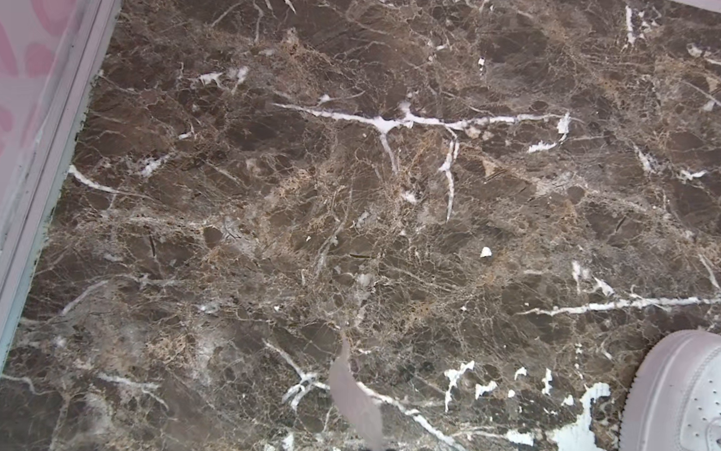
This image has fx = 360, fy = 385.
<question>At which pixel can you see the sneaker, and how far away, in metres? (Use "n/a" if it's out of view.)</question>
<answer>[701, 445], 0.243 m</answer>
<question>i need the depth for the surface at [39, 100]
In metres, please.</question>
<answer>The surface at [39, 100] has a depth from the camera of 0.381 m.</answer>
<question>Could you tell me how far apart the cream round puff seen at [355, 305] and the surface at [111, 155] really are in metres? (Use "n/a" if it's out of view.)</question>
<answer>n/a</answer>
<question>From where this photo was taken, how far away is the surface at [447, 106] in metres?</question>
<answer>Looking through the camera, the surface at [447, 106] is about 0.351 m away.</answer>
